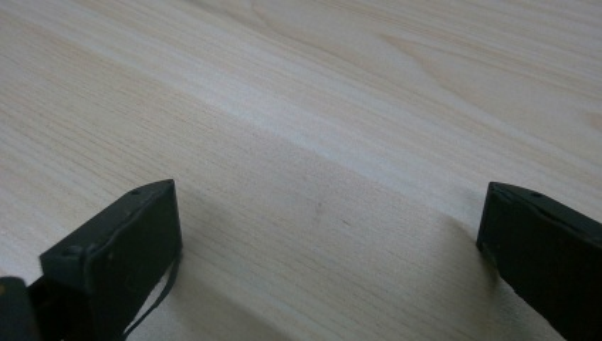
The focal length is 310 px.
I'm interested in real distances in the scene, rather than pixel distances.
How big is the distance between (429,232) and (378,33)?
94 mm

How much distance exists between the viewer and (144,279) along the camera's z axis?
68mm

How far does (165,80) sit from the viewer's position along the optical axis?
12.9cm

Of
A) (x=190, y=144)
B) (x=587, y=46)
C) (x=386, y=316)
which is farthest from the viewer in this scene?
(x=587, y=46)

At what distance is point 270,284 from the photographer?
9.3 cm

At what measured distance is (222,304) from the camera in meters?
0.091

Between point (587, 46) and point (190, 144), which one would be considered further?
point (587, 46)

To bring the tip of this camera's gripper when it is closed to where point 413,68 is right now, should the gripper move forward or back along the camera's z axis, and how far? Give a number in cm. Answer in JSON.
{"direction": "forward", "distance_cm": 2.0}

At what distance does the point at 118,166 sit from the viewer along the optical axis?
11.1 cm

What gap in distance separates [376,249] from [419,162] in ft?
0.120

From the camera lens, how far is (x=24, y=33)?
14.2cm

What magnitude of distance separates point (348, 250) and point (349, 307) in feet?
0.054

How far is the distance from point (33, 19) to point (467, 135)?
7.98 inches

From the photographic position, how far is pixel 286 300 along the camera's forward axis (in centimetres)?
9.1

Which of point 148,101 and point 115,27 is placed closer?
point 148,101

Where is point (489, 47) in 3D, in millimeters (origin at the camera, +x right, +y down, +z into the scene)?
(85, -55, 138)

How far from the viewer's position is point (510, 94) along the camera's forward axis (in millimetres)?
126

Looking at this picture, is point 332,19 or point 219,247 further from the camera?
point 332,19

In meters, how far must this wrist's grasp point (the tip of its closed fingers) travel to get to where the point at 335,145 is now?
0.017

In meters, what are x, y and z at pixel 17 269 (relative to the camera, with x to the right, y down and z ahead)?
(-0.087, 0.030, 0.094)

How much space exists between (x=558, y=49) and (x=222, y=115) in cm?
15.2

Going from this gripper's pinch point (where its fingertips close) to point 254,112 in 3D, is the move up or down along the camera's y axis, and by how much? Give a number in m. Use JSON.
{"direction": "up", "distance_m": 0.029}

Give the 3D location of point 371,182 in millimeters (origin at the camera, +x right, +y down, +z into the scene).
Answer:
(25, 4, 108)

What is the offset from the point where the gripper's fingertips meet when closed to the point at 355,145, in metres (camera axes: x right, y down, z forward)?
(0.012, -0.016, 0.003)

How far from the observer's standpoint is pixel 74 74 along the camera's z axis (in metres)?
0.131

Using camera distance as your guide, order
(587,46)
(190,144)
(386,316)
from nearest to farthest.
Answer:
(386,316) → (190,144) → (587,46)
